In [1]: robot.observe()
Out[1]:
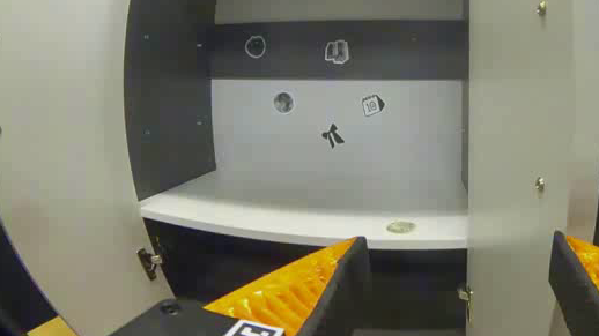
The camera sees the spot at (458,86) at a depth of 0.59 m.
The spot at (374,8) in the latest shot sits 0.60 m from the camera.
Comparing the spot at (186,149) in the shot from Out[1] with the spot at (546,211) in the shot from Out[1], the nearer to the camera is the spot at (546,211) in the shot from Out[1].
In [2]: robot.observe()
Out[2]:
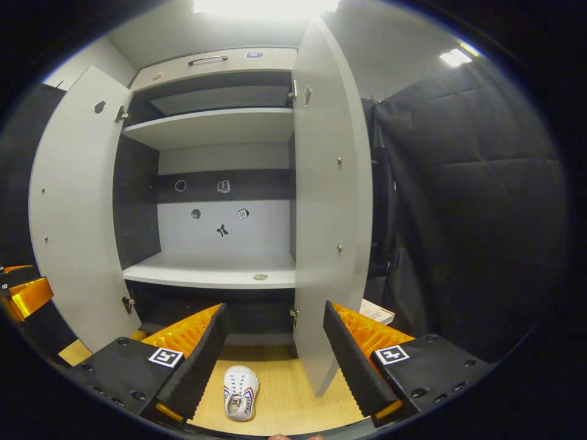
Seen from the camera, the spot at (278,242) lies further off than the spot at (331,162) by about 0.48 m.
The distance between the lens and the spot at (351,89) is 0.14 m.
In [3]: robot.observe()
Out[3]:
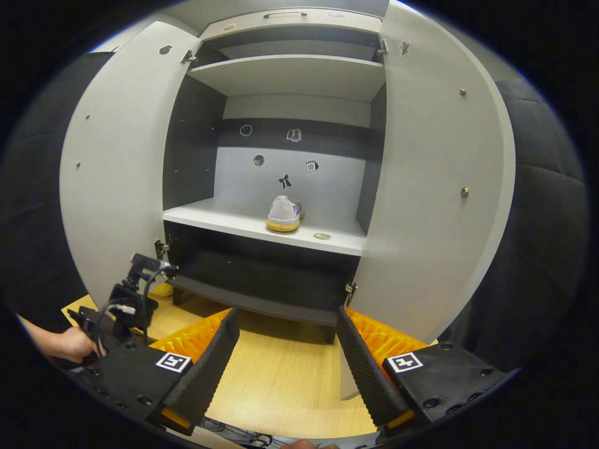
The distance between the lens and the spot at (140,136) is 0.26 m.
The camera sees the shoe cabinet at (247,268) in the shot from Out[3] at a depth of 0.56 m.
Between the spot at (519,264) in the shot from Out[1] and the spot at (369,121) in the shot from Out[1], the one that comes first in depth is the spot at (519,264) in the shot from Out[1].
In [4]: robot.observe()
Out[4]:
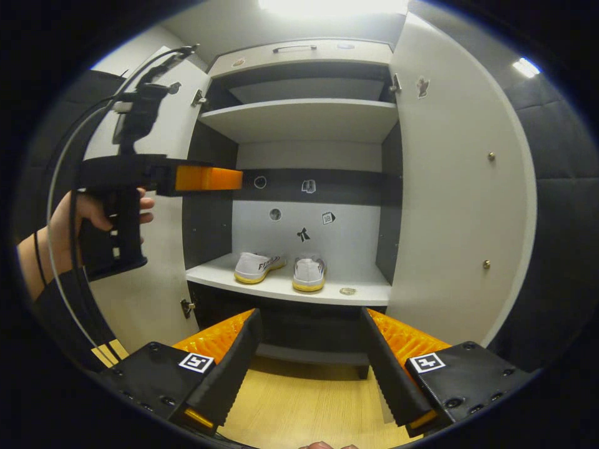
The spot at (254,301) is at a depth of 0.63 m.
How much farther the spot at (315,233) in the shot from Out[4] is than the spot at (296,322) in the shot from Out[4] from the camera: 0.10 m.
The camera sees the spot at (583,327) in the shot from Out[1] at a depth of 0.08 m.
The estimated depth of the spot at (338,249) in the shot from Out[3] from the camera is 0.37 m.
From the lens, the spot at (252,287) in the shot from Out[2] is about 0.40 m away.
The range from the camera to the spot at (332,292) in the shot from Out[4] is 0.37 m.
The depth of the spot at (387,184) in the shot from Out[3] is 0.28 m.
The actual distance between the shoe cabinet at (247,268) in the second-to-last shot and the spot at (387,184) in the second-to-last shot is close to 0.46 m.
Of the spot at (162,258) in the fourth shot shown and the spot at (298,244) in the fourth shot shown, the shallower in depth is the spot at (162,258) in the fourth shot shown.
